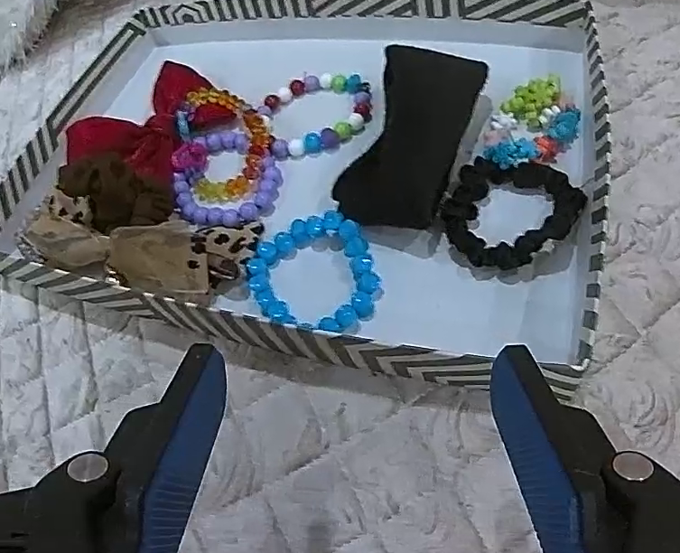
### what is distance of the red bow at (x=129, y=135) to the camera
I'd say 300 mm.

### Can you measure the black scrunchie at (x=513, y=217) to the red bow at (x=129, y=135)?
That's roughly 216 mm.

### Need the closer of the striped tray at (x=364, y=9) and the leopard-print bow at (x=156, y=248) to the camera.
Going with the leopard-print bow.

